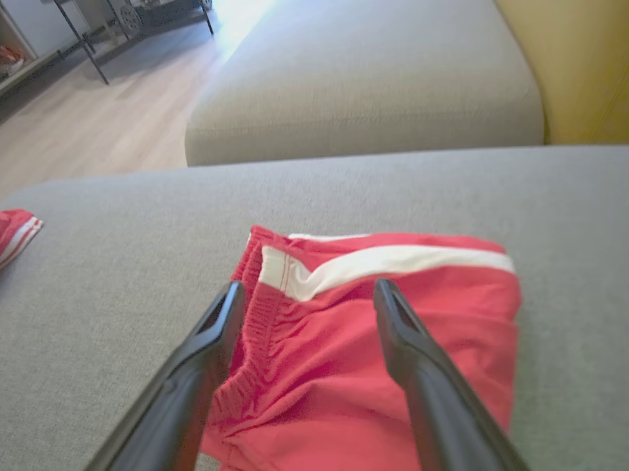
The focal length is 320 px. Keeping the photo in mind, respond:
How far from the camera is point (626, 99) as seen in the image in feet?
1.202

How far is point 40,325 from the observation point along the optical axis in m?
0.234

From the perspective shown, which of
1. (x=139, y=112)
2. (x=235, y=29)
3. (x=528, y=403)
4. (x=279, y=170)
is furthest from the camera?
(x=235, y=29)

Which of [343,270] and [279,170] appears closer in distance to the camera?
[343,270]

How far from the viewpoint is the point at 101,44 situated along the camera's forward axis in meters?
2.417

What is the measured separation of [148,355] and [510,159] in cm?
31.5

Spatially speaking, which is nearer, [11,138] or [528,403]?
[528,403]

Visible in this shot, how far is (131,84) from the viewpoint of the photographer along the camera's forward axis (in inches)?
68.41

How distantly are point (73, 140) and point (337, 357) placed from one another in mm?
1734

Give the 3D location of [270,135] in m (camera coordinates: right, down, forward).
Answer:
(-0.066, -0.150, 0.499)

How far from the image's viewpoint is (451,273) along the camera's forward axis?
155mm

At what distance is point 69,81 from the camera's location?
6.636 feet

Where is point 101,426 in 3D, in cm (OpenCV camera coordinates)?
(-12.5, 11.2, 17.3)

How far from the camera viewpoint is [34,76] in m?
2.263

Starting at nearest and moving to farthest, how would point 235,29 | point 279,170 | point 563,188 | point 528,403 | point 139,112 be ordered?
point 528,403 < point 563,188 < point 279,170 < point 139,112 < point 235,29

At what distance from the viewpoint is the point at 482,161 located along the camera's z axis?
0.924ft

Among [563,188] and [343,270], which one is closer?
[343,270]

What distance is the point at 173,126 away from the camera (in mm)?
1313

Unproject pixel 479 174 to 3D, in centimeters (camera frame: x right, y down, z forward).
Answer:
(13.3, -4.8, 26.8)

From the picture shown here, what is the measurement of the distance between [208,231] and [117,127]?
1.452 meters

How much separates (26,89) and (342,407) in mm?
2984

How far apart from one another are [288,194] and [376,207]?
0.080 meters

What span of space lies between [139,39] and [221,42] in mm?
652
